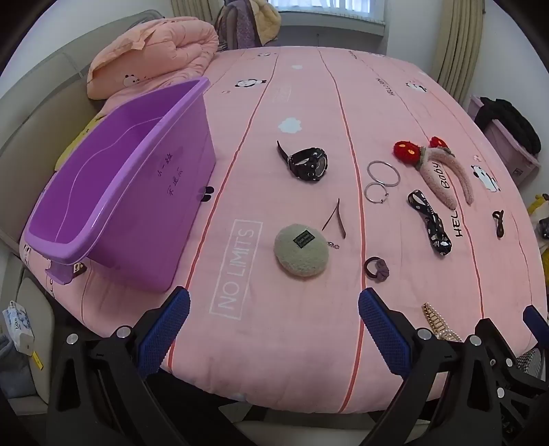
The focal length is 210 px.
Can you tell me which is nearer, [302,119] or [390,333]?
[390,333]

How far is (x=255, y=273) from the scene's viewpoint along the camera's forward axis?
29.1 cm

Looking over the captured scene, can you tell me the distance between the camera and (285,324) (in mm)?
250

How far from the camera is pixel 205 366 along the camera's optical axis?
0.739 ft

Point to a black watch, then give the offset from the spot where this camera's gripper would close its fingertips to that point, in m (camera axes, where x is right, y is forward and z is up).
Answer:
(307, 164), offset (0.056, 0.216, 0.147)

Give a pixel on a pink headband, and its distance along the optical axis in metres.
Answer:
[430,175], 0.333 metres

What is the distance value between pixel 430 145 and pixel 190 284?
624mm

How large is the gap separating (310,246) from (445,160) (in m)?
0.429

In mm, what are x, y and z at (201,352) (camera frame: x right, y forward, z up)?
(-98, 234, -165)

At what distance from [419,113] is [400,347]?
768 mm

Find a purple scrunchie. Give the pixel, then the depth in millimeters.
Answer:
[376,268], 277 millimeters

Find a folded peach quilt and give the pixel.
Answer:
(154, 55)

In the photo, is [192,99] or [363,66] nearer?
[192,99]

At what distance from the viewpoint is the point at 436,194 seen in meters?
0.333

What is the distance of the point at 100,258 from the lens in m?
0.153

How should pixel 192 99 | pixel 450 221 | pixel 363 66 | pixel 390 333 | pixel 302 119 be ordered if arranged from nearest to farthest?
1. pixel 390 333
2. pixel 192 99
3. pixel 450 221
4. pixel 302 119
5. pixel 363 66

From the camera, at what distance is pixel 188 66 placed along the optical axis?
0.771m

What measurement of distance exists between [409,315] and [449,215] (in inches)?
9.03

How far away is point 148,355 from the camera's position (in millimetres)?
61

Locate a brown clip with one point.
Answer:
(342, 229)

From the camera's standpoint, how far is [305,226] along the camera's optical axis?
0.283 m

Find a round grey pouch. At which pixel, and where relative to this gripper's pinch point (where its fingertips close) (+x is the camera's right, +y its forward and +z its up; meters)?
(301, 253), offset (0.033, 0.132, 0.005)

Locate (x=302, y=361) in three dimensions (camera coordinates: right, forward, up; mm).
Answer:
(34, 225, -164)
